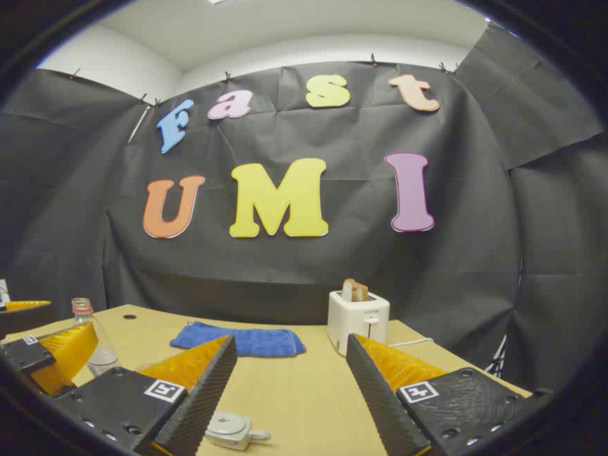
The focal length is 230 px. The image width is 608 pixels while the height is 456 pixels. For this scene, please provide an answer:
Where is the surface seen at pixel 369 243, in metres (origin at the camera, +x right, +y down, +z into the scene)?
(0.209, 0.055, 0.683)

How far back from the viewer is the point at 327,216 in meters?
0.719

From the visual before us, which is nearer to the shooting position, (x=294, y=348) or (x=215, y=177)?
(x=294, y=348)

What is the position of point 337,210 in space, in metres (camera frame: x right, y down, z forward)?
(0.109, -0.063, 0.713)

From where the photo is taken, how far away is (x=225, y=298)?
28.25 inches

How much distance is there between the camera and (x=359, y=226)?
69.1cm

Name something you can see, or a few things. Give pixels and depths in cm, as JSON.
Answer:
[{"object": "boxy white toaster", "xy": [357, 319], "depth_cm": 46.1}, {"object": "soft blue cloth", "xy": [240, 340], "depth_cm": 50.9}]

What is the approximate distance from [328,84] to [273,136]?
416 mm

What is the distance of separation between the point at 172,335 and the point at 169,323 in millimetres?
104

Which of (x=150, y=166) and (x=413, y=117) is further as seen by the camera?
(x=150, y=166)

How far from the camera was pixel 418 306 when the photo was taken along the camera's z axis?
2.146 ft

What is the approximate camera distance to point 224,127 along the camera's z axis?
84.3 cm

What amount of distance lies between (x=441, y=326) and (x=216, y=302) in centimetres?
82.6

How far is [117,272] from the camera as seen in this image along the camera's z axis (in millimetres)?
771

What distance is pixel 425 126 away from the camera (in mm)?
689

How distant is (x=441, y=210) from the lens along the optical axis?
64.4 centimetres

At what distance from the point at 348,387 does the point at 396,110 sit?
3.374ft

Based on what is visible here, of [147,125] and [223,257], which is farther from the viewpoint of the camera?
[147,125]
